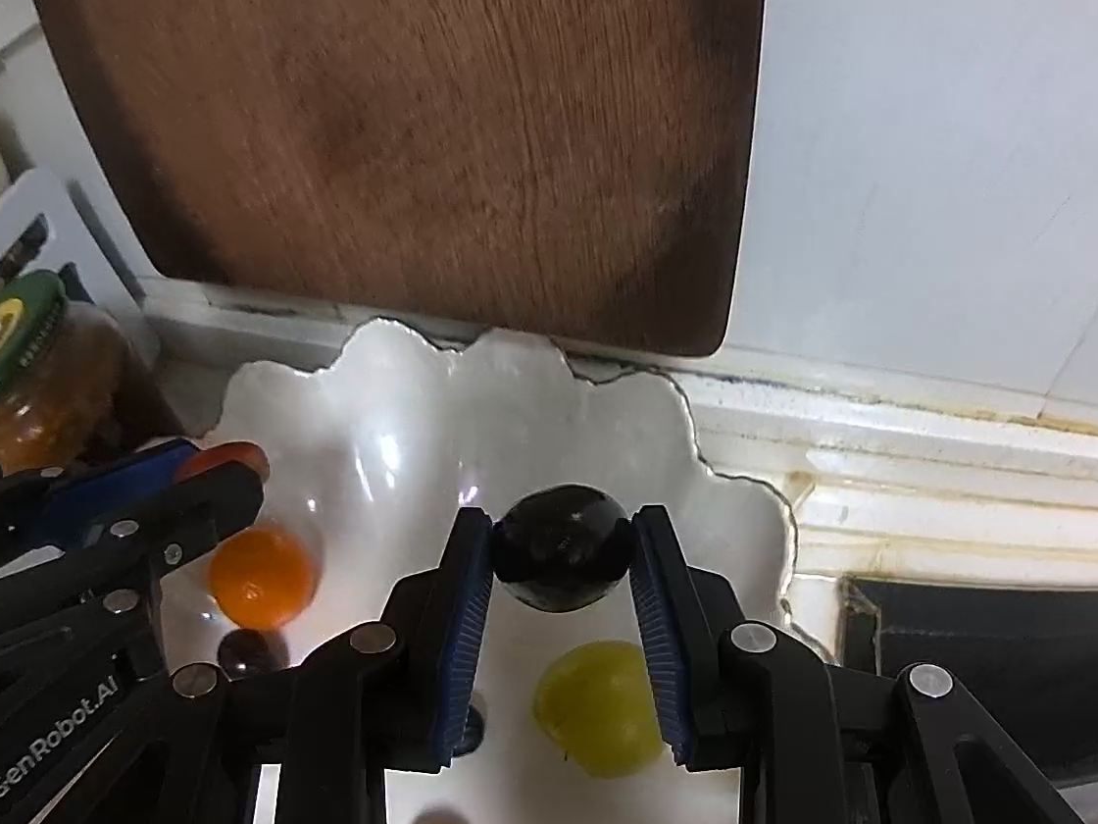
the counter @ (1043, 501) depth value ... 8.9 in
the dark plum grip opening ... 1.1 in
the orange-the green grape closer to camera ... the green grape
the dark plum @ (563, 547) to the green grape @ (599, 707) straight line ... 3.6 in
